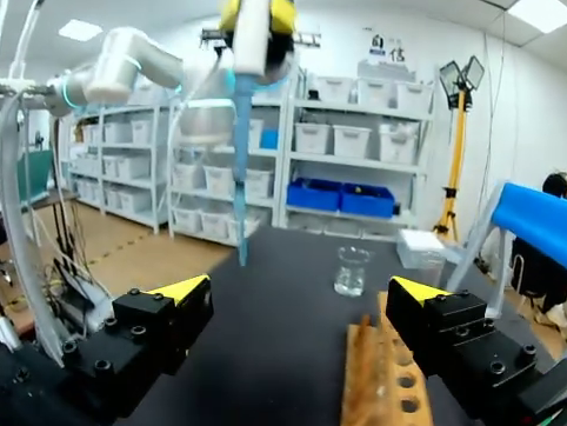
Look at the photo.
In this picture, how far from the camera is the pipette at x=252, y=34?
A) 14cm
B) 8cm
A
For the surface at x=146, y=6 and the surface at x=275, y=360, which is farther from the camera?
A) the surface at x=146, y=6
B) the surface at x=275, y=360
A
What's the camera depth reading for the surface at x=380, y=77?
A) 200cm
B) 424cm
A
I'd like the distance from the camera to the surface at x=371, y=30.
A) 189cm
B) 273cm
A
Distance of the surface at x=135, y=34 from the lens?
A) 40cm
B) 10cm
C) 20cm
D) 80cm
A
